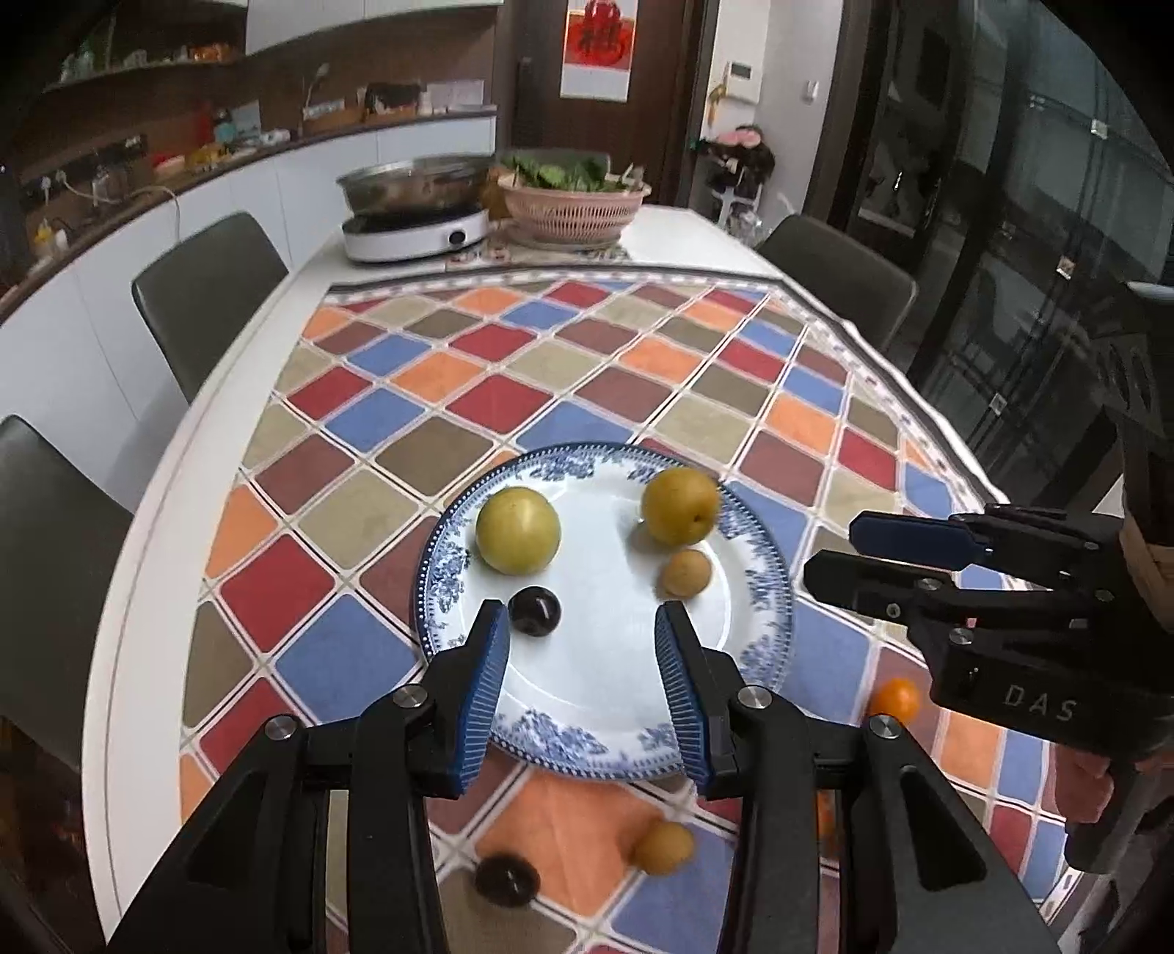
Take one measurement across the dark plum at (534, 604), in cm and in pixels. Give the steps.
Physical size ~ 2.7 cm
Endpoints: (534, 585), (534, 637)
Apparent size = 637 - 585 = 52 px
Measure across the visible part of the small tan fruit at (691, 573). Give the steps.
Physical size ~ 2.9 cm
Endpoints: (660, 573), (711, 573)
Apparent size = 711 - 660 = 51 px
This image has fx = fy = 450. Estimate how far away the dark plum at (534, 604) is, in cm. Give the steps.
Distance from the camera = focal length * physical size / apparent size = 450 * 2.7 / 52 = 23.4 cm
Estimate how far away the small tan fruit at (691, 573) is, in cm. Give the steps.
Distance from the camera = focal length * physical size / apparent size = 450 * 2.9 / 51 = 25.6 cm
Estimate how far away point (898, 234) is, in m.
1.519
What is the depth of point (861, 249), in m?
0.599
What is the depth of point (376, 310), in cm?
47.8
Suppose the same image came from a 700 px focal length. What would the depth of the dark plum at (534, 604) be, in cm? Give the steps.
Distance from the camera = focal length * physical size / apparent size = 700 * 2.7 / 52 = 36.3 cm
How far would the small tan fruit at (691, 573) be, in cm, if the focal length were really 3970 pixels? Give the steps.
Distance from the camera = focal length * physical size / apparent size = 3970 * 2.9 / 51 = 225.7 cm
